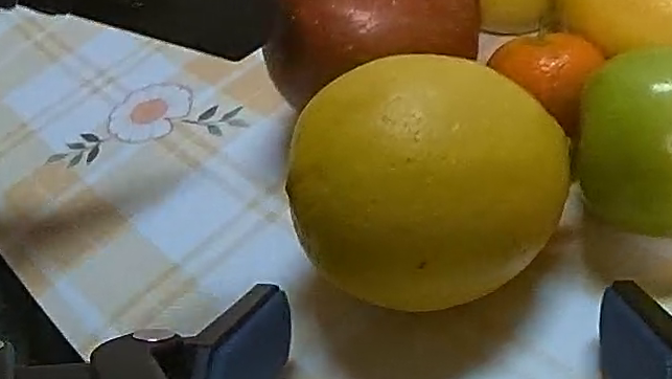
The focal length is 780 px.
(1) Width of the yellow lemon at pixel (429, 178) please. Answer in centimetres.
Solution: roughly 6.0 centimetres
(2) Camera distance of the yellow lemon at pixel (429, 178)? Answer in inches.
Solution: roughly 5.9 inches
